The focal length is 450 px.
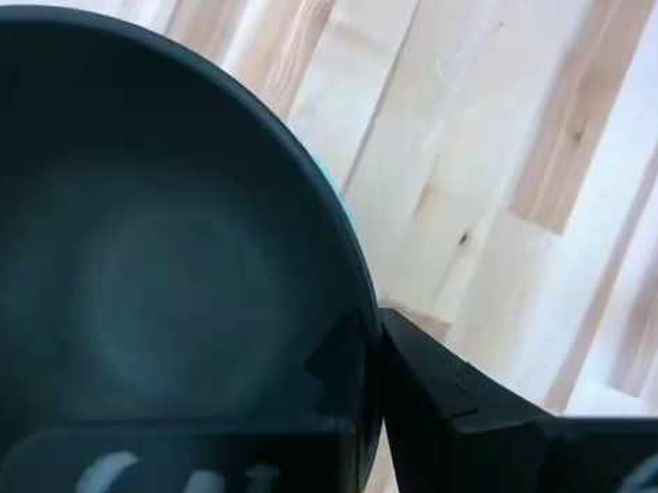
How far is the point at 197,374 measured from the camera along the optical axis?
0.482ft

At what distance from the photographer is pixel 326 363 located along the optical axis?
7.6cm

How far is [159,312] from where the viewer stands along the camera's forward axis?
0.15 meters

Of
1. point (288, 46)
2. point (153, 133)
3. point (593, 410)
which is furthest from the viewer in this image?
point (593, 410)

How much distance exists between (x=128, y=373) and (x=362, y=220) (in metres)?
0.15

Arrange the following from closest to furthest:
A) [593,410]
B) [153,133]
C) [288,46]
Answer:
[153,133], [288,46], [593,410]

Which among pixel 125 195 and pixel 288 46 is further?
pixel 288 46

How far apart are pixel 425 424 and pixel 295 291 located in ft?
0.25

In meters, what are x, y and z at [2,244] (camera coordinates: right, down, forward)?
(-0.099, -0.001, 0.135)

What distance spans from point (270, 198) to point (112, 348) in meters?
0.07

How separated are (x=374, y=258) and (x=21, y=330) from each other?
173 mm

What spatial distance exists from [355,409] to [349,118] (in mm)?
216

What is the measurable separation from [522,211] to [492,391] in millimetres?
226

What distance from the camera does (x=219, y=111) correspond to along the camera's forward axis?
0.387ft

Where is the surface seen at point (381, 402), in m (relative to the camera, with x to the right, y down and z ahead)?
(0.011, 0.033, 0.095)

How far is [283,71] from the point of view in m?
0.25

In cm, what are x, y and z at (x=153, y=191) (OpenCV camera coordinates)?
(-5.5, -1.7, 14.0)

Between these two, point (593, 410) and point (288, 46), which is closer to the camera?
point (288, 46)

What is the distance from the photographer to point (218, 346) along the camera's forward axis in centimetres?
14.7

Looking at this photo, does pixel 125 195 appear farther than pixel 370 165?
No

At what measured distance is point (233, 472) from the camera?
36 millimetres

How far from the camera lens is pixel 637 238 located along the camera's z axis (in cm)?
27.6

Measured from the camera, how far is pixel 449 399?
6.3cm
